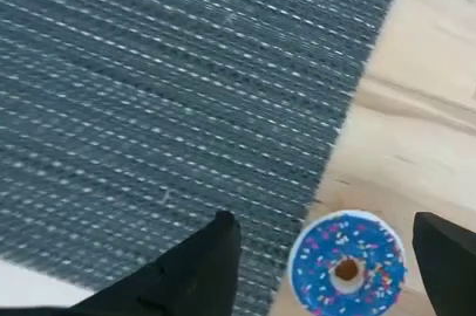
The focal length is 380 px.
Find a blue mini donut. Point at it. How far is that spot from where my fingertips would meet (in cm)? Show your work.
Where the fingertips would meet: pixel (331, 227), depth ~ 10.9 cm
Blue mini donut: pixel (346, 235), depth ~ 15.3 cm
Ahead = object depth - fingertip depth = 15.3 - 10.9 = 4.4 cm
Right of the fingertips ~ 1.0 cm
Down from the fingertips ~ 1.1 cm
Straight-line distance = sqrt(ahead**2 + right**2 + down**2) = sqrt(4.4**2 + 1.0**2 + 1.1**2) = 4.6 cm
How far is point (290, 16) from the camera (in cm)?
15.5
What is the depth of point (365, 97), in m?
0.160
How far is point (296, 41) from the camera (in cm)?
15.6
